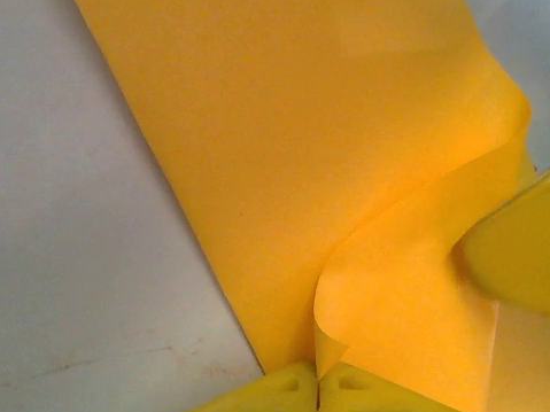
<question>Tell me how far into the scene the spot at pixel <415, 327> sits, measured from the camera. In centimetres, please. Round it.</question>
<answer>Its depth is about 10 centimetres.</answer>
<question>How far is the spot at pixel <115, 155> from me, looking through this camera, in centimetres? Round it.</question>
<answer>9 centimetres, roughly.</answer>
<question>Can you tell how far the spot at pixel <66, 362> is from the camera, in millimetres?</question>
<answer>80 millimetres or so.</answer>
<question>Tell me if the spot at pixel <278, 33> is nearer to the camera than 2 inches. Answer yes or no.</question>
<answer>No</answer>
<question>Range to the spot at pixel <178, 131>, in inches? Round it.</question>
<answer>Close to 4 inches.</answer>
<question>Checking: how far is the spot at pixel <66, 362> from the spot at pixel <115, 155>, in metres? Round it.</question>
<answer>Around 0.04 metres.</answer>
